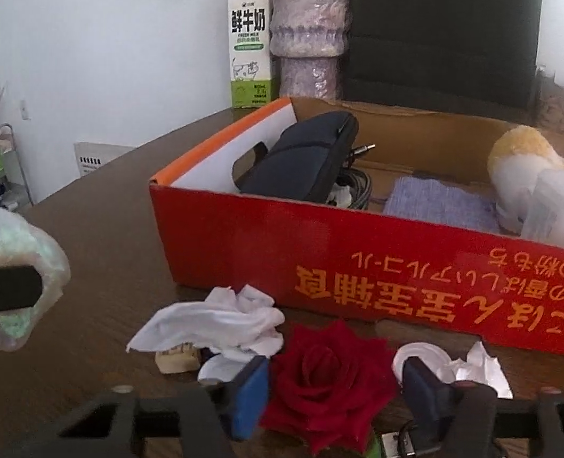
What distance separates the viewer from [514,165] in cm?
25.4

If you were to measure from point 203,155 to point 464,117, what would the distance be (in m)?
0.240

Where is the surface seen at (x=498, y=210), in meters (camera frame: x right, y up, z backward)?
(0.174, 0.019, -0.288)

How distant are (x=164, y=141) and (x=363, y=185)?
0.347 metres

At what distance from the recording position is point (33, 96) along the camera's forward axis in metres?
1.217

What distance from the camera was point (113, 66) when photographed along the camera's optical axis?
93.8 cm

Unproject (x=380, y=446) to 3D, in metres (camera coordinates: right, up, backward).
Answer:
(0.039, -0.089, -0.141)

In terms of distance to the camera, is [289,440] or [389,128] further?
[389,128]

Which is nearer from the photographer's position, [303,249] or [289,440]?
[289,440]

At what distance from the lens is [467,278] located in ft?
0.553

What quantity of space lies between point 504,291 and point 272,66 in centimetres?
56.3

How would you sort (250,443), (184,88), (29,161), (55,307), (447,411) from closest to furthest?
(447,411) → (250,443) → (55,307) → (184,88) → (29,161)

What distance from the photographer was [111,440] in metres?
0.064

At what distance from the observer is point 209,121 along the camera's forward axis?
0.606 m

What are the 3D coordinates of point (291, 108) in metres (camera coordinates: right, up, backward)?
(0.007, 0.122, -0.391)

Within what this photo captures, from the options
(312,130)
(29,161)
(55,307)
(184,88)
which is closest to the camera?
(55,307)

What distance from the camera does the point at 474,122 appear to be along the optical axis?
0.332m

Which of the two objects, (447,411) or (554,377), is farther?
(554,377)

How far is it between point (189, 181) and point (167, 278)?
6.8 cm

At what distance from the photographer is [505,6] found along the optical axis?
0.377 m

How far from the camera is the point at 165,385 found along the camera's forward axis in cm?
18.2

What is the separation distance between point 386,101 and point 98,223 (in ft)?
1.320

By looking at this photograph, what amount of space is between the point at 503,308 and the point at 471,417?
12.3cm
